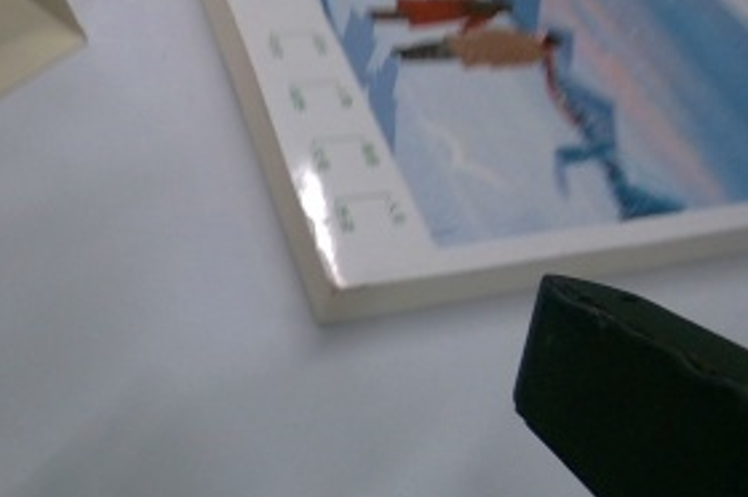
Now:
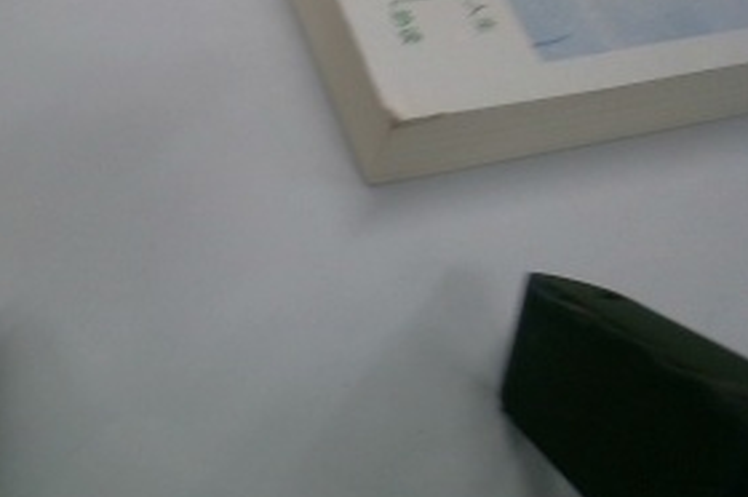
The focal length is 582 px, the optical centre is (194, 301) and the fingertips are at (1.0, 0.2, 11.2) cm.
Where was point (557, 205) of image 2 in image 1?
[458, 344]
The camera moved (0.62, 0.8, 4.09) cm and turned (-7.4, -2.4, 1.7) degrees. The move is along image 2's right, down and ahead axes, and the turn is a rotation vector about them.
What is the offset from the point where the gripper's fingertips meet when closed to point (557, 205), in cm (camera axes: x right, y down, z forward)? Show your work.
Same point in image 1: (458, 344)
Lens distortion: small
With the camera's turn undone = (458, 344) rotated by (7.4, 2.4, -1.7) degrees = (488, 260)
Disparity in x = 488 - 557 = -69 px
Pixels from centre = 488 - 194 = 294 px
Depth = (focal length * move right - pixels from centre * move ahead) / disparity = (582 * 0.62 - 294 * 4.09) / (-69) = (360.84 - 1202.46) / (-69) = -841.62 / (-69) = 12.2 cm
Right of the camera = (x - centre x) * depth / focal length = (557 - 194) * 12.2 / 582 = 7.6 cm
Down from the camera = (y - centre y) * depth / focal length = (205 - 301) * 12.2 / 582 = -2.0 cm
From the fingertips = (right, down, depth) - fingertips = (7.6, -2.0, 12.2) - (1.0, 0.2, 11.2) = (6.6, -2.2, 1.0) cm
If I closed now, would that point be between the fingertips? no
